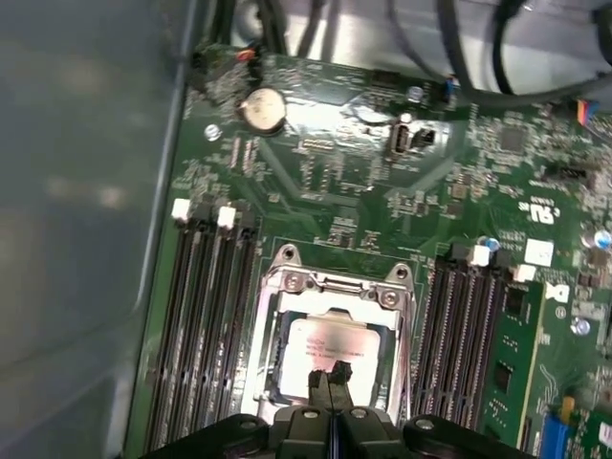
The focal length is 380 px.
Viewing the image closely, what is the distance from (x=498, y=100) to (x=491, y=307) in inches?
3.89

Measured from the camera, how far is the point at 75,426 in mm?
144

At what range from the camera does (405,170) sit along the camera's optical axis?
7.39 inches

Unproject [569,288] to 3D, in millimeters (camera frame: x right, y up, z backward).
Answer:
(133, -27, -188)

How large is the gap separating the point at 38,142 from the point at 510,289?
0.621 ft

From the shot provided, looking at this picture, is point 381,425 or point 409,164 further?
point 409,164

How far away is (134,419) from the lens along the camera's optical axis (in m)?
0.184

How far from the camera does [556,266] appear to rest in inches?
7.41

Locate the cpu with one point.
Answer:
(329, 341)

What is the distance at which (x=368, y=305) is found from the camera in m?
0.181

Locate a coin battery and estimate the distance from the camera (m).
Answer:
[262,110], 0.181 m

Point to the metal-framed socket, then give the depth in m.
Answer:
(286,287), 0.181 m

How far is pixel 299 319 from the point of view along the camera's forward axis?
17.9 cm

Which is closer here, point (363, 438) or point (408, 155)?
point (363, 438)

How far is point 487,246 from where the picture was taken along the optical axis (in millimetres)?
180

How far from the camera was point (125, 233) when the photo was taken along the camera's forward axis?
0.510ft

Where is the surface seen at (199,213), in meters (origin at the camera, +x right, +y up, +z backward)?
(-0.047, 0.009, -0.169)

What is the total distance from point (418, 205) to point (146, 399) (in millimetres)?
164

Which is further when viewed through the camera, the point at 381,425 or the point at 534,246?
the point at 534,246

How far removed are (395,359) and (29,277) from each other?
153mm
